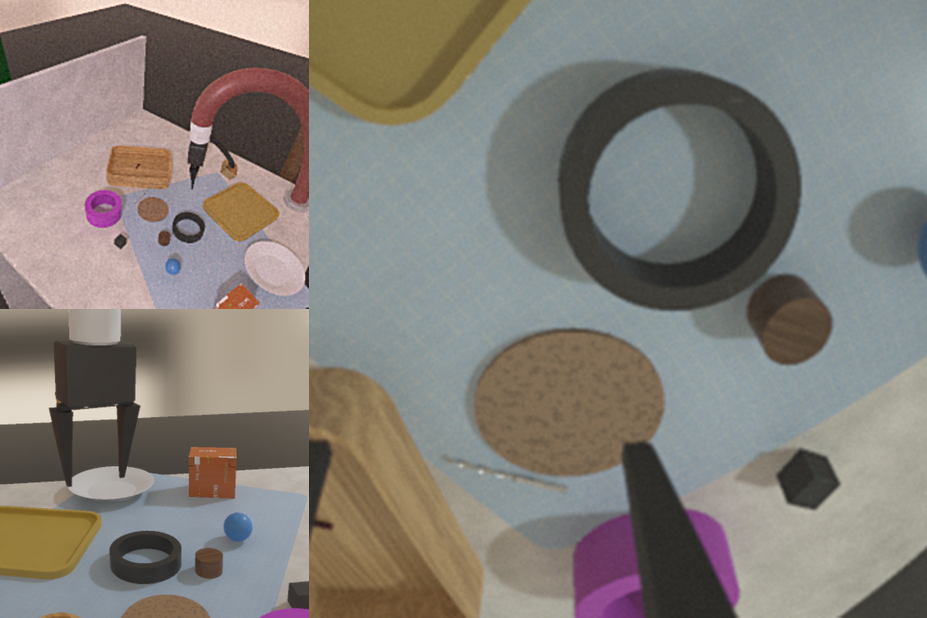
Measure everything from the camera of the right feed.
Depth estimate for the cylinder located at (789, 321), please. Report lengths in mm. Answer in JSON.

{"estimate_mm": 239}

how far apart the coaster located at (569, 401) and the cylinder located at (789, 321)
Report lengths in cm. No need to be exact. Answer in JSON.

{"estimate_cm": 12}

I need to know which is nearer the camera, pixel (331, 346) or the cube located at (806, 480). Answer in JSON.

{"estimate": "pixel (331, 346)"}

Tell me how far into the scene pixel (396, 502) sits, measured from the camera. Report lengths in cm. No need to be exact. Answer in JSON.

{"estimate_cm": 24}

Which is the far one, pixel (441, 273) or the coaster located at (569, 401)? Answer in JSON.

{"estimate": "coaster located at (569, 401)"}

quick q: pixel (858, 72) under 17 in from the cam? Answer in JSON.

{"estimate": true}

